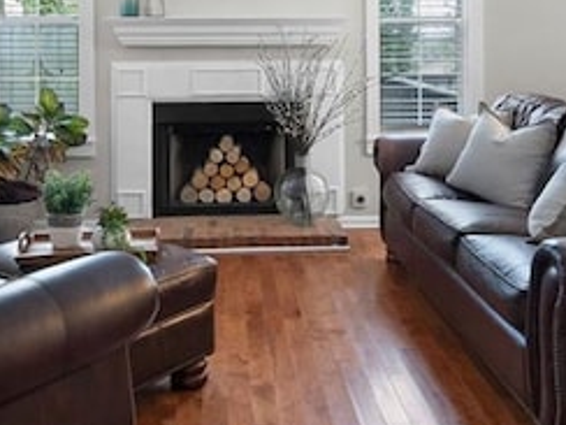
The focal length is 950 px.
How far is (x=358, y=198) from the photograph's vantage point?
661cm

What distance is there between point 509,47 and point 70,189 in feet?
12.7

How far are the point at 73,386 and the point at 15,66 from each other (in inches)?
178

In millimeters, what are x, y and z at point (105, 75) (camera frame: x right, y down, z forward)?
(-1190, -919, 6302)

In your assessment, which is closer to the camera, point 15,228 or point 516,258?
point 516,258

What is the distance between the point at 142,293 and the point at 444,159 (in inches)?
115

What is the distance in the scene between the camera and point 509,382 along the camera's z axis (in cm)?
302

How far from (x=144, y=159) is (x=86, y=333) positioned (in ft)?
13.8

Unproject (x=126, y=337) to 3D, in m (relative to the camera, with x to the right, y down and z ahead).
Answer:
(-0.38, 0.30, 2.31)

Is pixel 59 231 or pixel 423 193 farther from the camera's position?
pixel 423 193

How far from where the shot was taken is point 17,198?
225 inches

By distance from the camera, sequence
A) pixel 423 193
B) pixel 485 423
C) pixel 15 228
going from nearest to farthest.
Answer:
pixel 485 423 < pixel 423 193 < pixel 15 228

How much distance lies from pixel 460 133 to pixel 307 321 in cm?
141

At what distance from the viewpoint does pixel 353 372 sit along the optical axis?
141 inches

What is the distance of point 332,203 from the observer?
21.4 feet

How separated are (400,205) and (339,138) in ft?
5.55

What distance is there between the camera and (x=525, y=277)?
9.53 ft

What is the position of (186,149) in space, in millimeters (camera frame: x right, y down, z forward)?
(-668, -436, 6542)

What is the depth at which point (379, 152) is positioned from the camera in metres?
5.50

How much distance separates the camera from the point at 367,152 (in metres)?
6.56

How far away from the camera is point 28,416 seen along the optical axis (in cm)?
208

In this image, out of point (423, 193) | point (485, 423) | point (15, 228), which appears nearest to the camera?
point (485, 423)

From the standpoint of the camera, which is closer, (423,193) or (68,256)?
(68,256)
